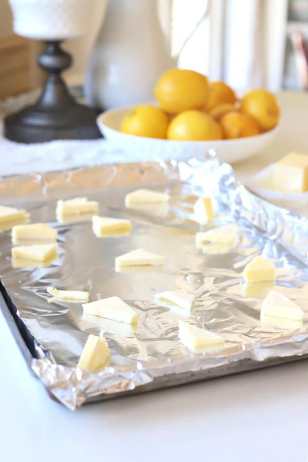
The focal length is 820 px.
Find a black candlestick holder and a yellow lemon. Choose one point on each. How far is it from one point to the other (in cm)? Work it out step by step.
Black candlestick holder: pixel (53, 107), depth ~ 115.1 cm
Yellow lemon: pixel (181, 91), depth ~ 104.1 cm
Offset across the image ~ 17.7 cm
Depth offset = 115.1 - 104.1 = 11.0 cm
Total distance = sqrt(offset across the image**2 + depth offset**2) = sqrt(17.7**2 + 11.0**2) = 20.8 cm
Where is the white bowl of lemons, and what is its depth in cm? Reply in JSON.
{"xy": [192, 121], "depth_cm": 102.1}
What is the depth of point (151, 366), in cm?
66.5
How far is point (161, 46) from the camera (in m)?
1.21
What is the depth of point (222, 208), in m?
0.96
